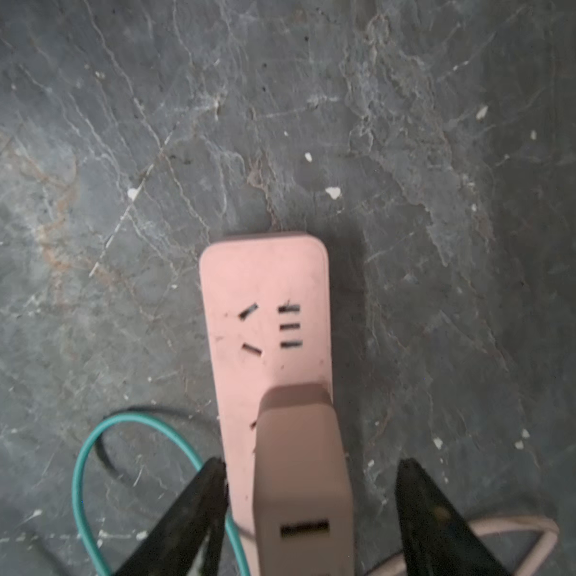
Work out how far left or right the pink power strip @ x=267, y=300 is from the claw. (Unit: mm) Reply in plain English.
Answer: Centering the tool tip on the pink power strip @ x=267, y=300 calls for a sideways translation of 18 millimeters left.
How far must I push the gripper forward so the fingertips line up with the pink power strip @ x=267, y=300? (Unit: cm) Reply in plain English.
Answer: Along the gripper's pointing direction, the pink power strip @ x=267, y=300 lies ahead of the fingertips by 3.6 centimeters.
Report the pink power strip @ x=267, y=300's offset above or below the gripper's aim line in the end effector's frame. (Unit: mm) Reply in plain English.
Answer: In gripper coordinates, the vertical correction needed to align with the pink power strip @ x=267, y=300 is 34 millimeters up.
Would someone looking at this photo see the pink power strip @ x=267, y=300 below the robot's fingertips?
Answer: No.
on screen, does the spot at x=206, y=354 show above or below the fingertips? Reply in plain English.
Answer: The spot at x=206, y=354 appears above the fingertips in the picture.
